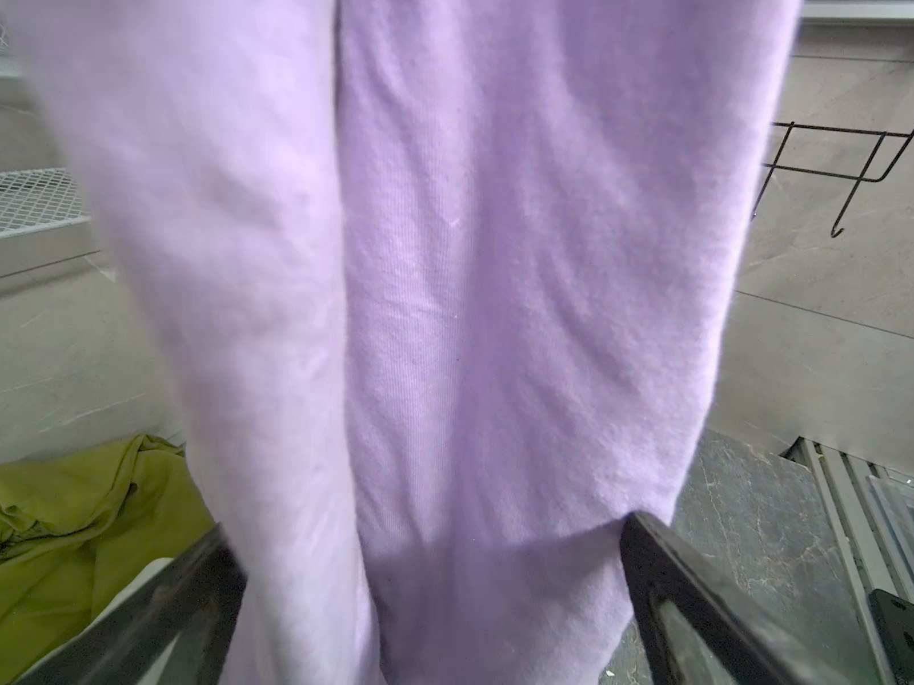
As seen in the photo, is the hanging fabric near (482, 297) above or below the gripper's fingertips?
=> The hanging fabric near (482, 297) appears above the gripper's fingertips in the photo.
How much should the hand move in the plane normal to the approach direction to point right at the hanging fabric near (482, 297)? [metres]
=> Shift 0.011m to the right and 0.057m up.
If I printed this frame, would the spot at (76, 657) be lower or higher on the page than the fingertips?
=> In the frame, the spot at (76, 657) appears lower than the fingertips.
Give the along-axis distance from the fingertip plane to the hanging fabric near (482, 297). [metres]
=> Estimated 0.014m.
